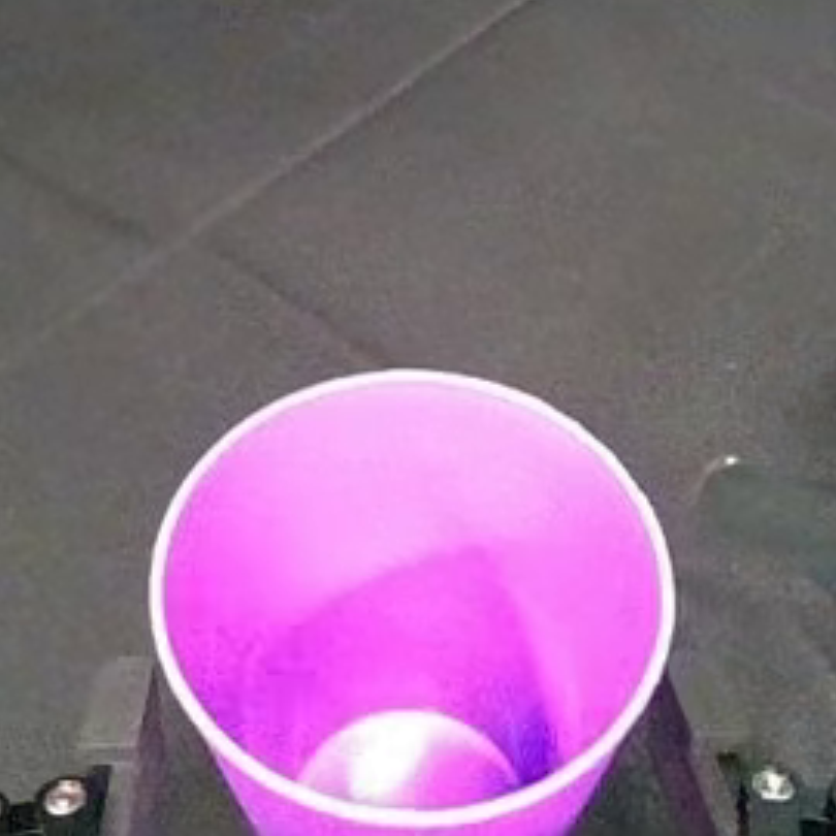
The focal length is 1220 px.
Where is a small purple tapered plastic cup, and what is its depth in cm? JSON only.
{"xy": [416, 574], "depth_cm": 19.6}
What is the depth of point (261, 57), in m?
0.376
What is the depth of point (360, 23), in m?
0.388
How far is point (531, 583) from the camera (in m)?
0.186
